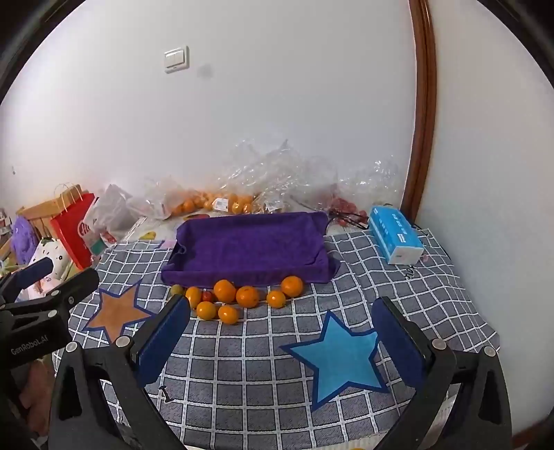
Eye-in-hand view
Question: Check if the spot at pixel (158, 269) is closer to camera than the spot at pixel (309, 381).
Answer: no

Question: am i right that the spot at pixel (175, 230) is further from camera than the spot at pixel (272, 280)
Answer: yes

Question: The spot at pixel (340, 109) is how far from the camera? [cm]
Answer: about 55.0cm

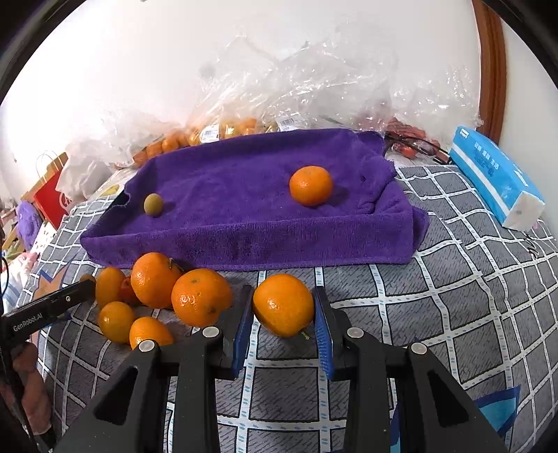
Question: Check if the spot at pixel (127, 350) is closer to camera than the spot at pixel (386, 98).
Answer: yes

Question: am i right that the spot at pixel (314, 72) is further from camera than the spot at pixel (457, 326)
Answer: yes

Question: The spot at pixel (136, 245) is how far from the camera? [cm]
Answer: about 15.6cm

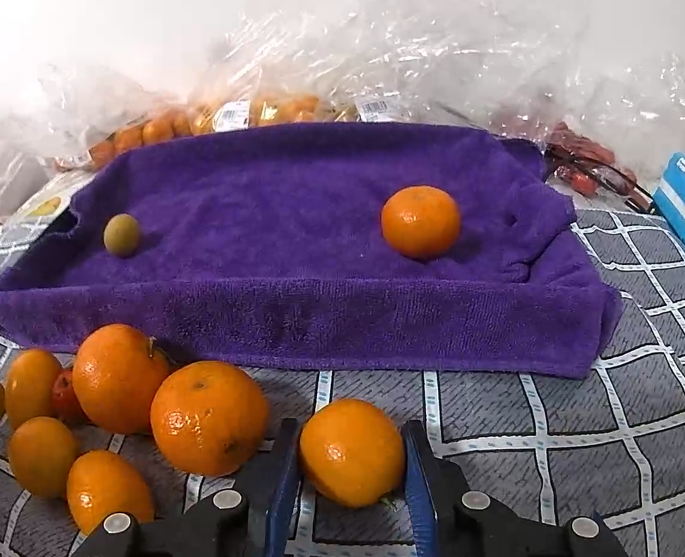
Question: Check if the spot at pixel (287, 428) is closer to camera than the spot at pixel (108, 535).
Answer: no

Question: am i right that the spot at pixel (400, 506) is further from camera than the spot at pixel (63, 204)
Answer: no

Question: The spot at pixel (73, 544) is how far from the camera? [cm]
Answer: about 8.1cm

